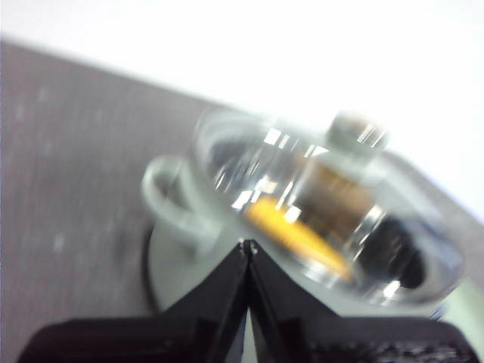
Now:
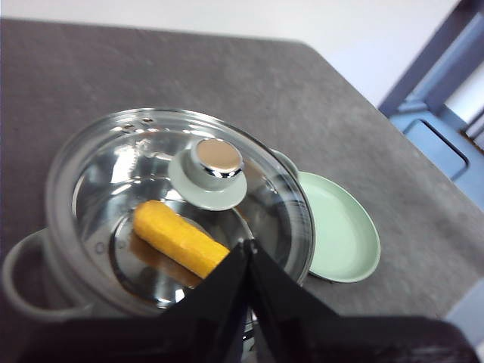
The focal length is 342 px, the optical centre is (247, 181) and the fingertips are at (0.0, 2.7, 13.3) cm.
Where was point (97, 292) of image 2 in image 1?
[224, 204]
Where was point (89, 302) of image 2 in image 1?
[212, 217]
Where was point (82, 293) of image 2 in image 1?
[208, 202]
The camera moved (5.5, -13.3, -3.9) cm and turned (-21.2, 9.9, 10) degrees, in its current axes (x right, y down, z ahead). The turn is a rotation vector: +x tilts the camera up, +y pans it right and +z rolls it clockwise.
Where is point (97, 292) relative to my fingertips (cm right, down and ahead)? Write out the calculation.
Same point in image 1: (224, 204)
Lens distortion: small
With the camera's turn undone = (224, 204) rotated by (21.2, -9.9, -10) degrees = (154, 83)
Shift in y = 83 - 292 = -209 px
Pixels from centre = 83 - 181 = -98 px
Depth = (focal length * move down - pixels from centre * move ahead) / shift = (342 * (-13.3) - (-98) * (-3.9)) / (-209) = (-4548.6 - 382.2) / (-209) = -4930.8 / (-209) = 23.6 cm
Right of the camera ~ -10.2 cm
Down from the camera ~ 7.5 cm
Offset = (right, down, depth) - fingertips = (-10.2, 7.5, 23.6) - (0.0, 2.7, 13.3) = (-10.2, 4.8, 10.3) cm
Between the fingers? no
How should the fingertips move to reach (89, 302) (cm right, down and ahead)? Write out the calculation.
Same point in image 1: (212, 217)
Lens distortion: small
With the camera's turn undone = (212, 217) rotated by (21.2, -9.9, -10) degrees = (144, 99)
Shift in y = 99 - 302 = -203 px
Pixels from centre = 99 - 181 = -82 px
Depth = (focal length * move down - pixels from centre * move ahead) / shift = (342 * (-13.3) - (-82) * (-3.9)) / (-203) = (-4548.6 - 319.8) / (-203) = -4868.4 / (-203) = 24.0 cm
Right of the camera = (x - centre x) * depth / focal length = (89 - 247) * 24.0 / 342 = -11.1 cm
Down from the camera = (y - centre y) * depth / focal length = (302 - 181) * 24.0 / 342 = 8.5 cm
Offset = (right, down, depth) - fingertips = (-11.1, 8.5, 24.0) - (0.0, 2.7, 13.3) = (-11.1, 5.8, 10.7) cm
Between the fingers? no
